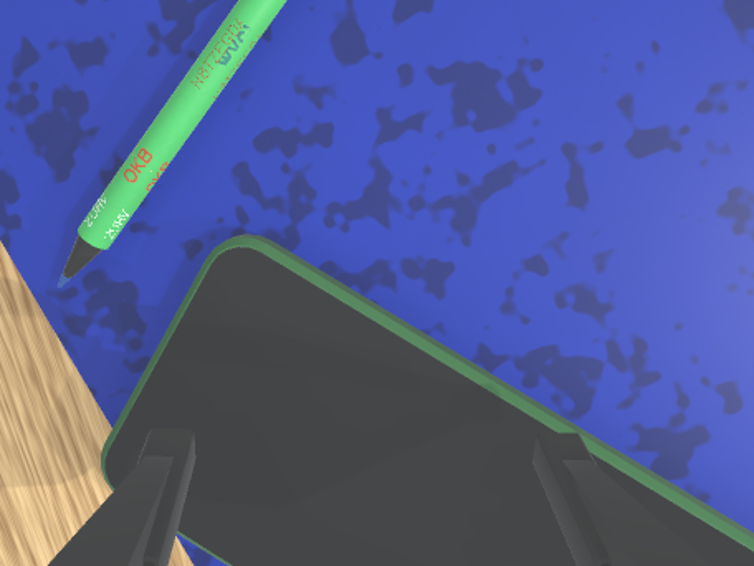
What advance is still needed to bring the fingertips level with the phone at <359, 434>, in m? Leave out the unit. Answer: 0.020
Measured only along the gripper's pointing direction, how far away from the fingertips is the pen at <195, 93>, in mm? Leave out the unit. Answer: 42
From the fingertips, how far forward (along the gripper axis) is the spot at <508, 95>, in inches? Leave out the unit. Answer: 1.6
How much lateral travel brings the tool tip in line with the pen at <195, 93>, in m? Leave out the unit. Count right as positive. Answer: -0.036
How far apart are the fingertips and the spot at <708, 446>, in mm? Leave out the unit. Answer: 81
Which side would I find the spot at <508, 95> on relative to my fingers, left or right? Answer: right
